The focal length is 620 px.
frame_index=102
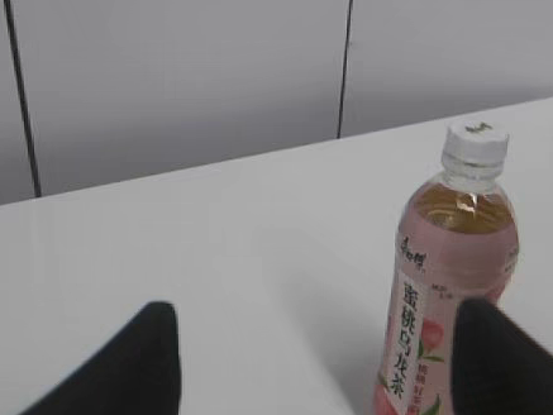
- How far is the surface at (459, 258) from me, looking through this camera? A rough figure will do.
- ~12 inches
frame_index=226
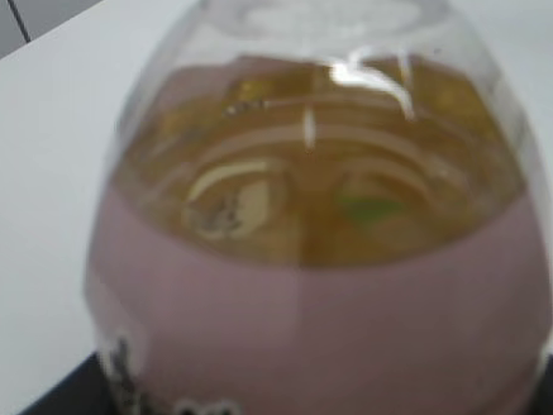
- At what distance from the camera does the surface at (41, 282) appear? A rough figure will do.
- ~12 inches
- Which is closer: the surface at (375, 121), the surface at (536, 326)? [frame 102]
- the surface at (536, 326)
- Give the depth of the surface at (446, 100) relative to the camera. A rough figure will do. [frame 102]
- ~36 inches
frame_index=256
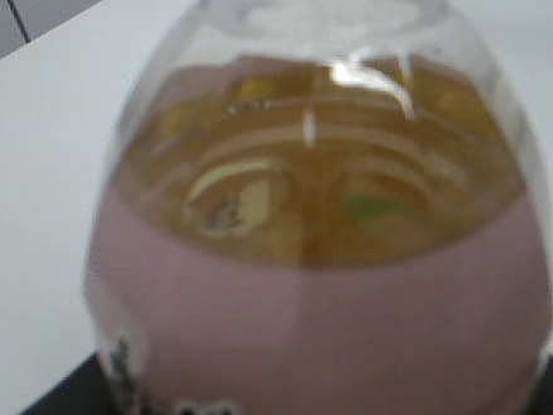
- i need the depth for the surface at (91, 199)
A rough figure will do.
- ~14 inches
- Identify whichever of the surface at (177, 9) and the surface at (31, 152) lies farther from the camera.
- the surface at (177, 9)
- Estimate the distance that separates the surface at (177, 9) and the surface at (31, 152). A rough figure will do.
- ~7 inches
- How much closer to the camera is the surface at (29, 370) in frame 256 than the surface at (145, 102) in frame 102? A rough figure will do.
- 18 inches
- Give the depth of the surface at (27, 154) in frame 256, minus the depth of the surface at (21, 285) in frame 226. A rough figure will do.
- 3 inches
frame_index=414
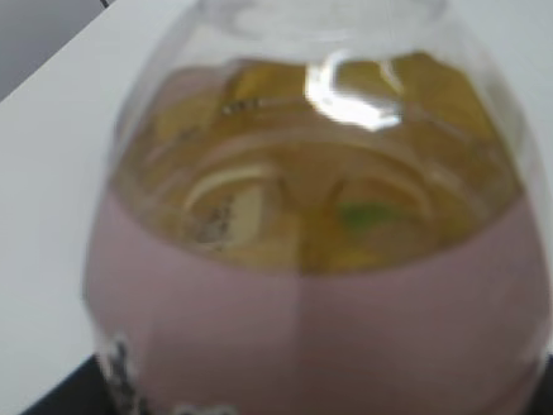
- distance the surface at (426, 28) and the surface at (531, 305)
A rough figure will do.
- ~8 inches
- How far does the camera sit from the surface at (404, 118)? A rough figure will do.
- ~13 inches
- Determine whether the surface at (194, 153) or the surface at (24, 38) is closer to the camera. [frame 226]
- the surface at (194, 153)
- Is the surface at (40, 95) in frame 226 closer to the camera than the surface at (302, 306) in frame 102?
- yes
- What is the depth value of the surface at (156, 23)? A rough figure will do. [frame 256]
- ~20 inches
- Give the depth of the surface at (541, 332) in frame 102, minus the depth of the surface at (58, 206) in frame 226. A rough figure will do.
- 6 inches
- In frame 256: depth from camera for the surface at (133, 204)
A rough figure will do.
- ~13 inches
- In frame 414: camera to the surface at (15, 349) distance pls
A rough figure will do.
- ~13 inches
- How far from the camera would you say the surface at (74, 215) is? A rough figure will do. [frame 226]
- ~14 inches
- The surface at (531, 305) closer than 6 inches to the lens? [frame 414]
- no
